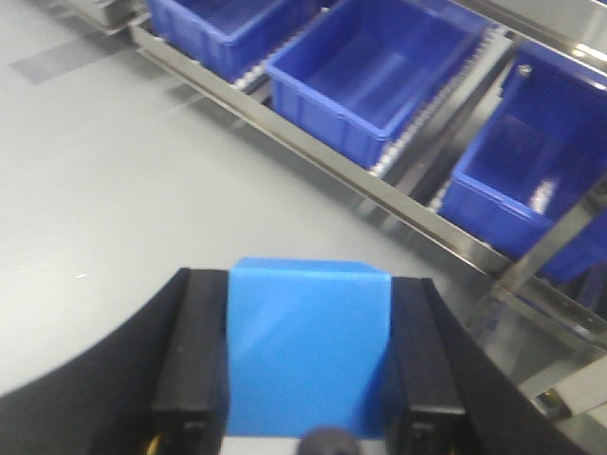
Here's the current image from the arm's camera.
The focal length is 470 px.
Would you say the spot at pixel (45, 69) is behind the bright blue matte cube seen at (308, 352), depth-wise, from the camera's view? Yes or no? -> Yes.
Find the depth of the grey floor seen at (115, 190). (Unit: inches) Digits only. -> 52.4
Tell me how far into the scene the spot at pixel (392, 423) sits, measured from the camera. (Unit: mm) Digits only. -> 94
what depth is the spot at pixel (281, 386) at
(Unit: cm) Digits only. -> 10.8
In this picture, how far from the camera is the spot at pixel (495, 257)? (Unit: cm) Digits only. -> 107.7
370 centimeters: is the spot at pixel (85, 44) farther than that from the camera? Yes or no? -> No.
